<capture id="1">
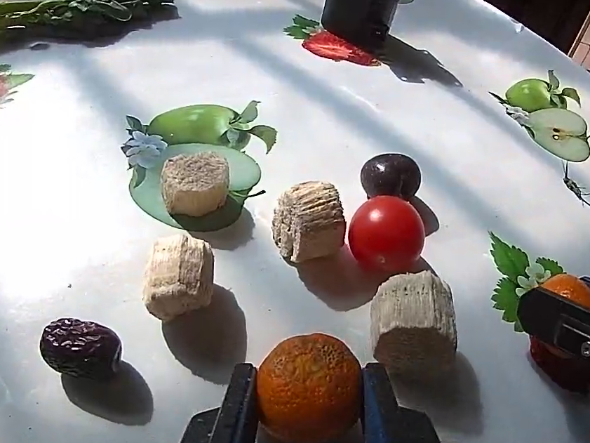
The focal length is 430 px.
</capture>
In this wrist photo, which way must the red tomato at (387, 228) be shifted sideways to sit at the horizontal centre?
left
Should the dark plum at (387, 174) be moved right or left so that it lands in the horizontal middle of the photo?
left
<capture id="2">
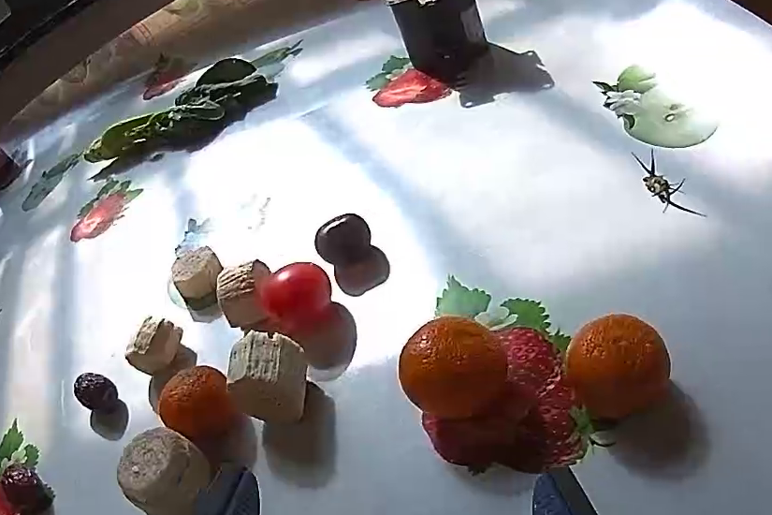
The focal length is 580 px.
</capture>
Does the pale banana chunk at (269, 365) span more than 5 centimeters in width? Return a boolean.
false
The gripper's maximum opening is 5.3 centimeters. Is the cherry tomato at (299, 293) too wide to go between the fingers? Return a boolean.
false
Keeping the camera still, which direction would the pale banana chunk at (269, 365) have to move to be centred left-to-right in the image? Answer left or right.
right
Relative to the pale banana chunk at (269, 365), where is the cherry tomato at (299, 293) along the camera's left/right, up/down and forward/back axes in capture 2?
0.7 centimeters right; 2.7 centimeters up; 2.7 centimeters forward
